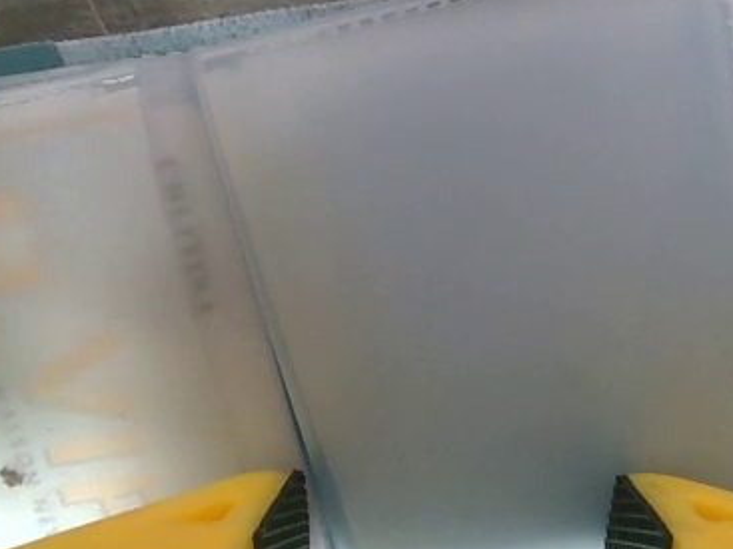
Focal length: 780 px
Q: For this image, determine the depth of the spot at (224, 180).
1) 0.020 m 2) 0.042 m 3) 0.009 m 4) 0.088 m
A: 4)
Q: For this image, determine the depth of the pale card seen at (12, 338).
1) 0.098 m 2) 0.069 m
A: 1)
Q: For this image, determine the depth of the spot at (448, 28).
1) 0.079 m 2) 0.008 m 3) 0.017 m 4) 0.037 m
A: 1)
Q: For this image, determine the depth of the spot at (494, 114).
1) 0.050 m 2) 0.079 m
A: 2)
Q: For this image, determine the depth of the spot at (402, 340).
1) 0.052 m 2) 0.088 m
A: 2)
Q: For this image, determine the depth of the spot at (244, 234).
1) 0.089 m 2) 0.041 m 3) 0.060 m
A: 1)
